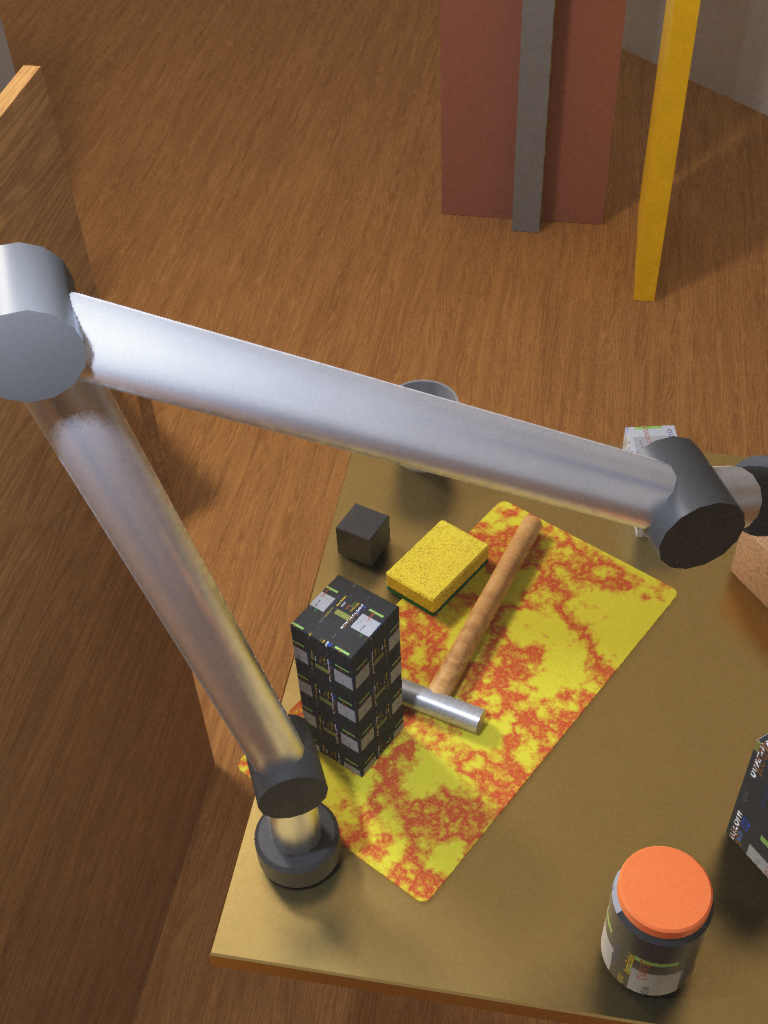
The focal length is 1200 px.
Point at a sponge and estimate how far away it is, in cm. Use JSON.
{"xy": [437, 567], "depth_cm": 137.8}
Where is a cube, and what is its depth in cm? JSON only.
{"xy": [363, 534], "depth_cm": 139.9}
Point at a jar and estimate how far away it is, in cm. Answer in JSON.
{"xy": [657, 920], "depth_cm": 98.2}
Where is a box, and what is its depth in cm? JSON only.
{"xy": [350, 673], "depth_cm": 109.8}
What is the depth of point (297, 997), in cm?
201.9
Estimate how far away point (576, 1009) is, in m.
1.058
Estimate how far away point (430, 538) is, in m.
1.410
